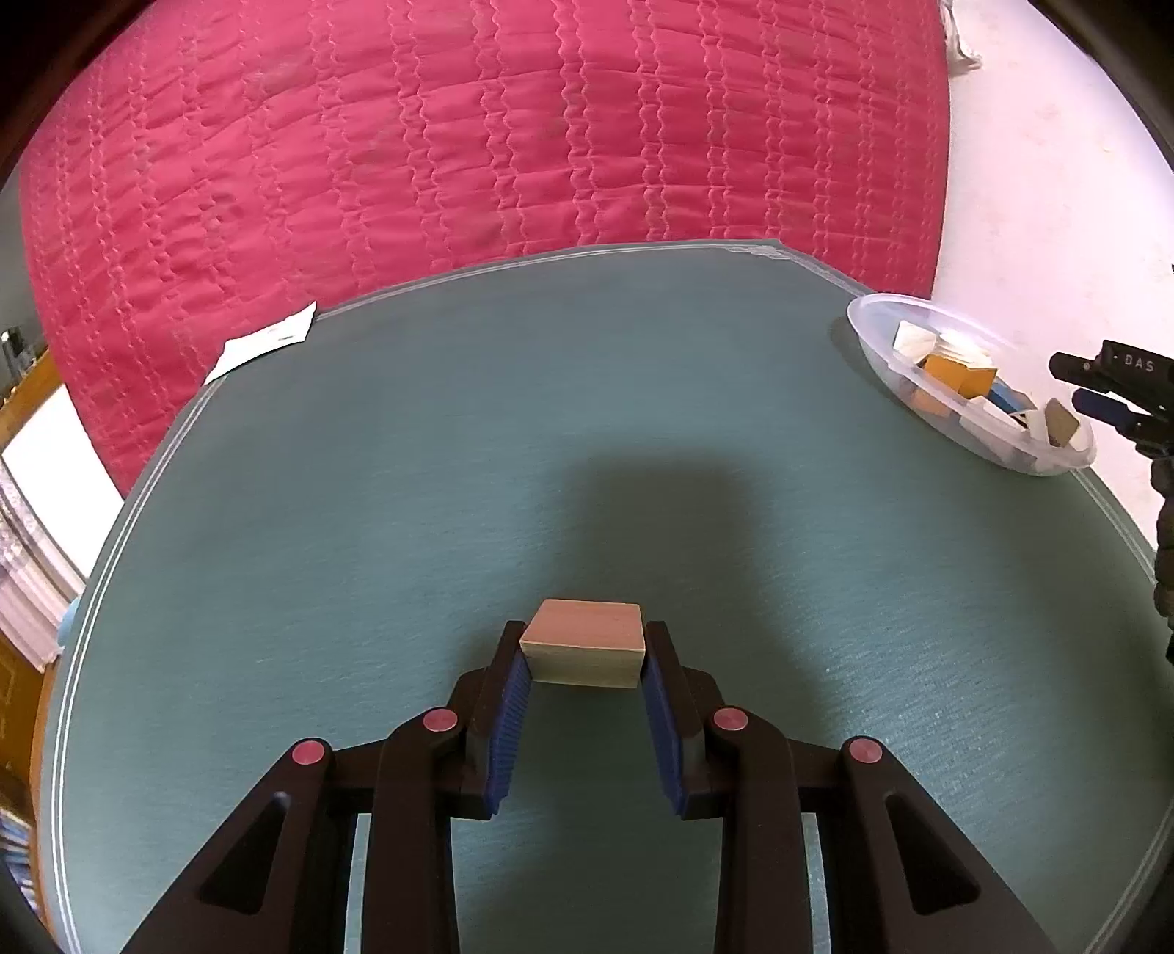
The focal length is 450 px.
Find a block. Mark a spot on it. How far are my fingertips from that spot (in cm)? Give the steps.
Where the fingertips would meet: pixel (589, 633), depth ≈ 13.1 cm
Block: pixel (577, 641), depth ≈ 11.0 cm
Ahead = object depth - fingertip depth = 11.0 - 13.1 = -2.1 cm
Right of the fingertips ≈ -0.3 cm
Down from the fingertips ≈ -0.4 cm
Distance = sqrt(ahead^2 + right^2 + down^2) = sqrt((-2.1)^2 + (-0.3)^2 + (-0.4)^2) = 2.2 cm
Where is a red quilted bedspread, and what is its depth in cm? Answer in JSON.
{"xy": [393, 157], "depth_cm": 38.0}
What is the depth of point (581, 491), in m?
0.198
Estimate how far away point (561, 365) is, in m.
0.280
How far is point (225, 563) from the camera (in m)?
0.181
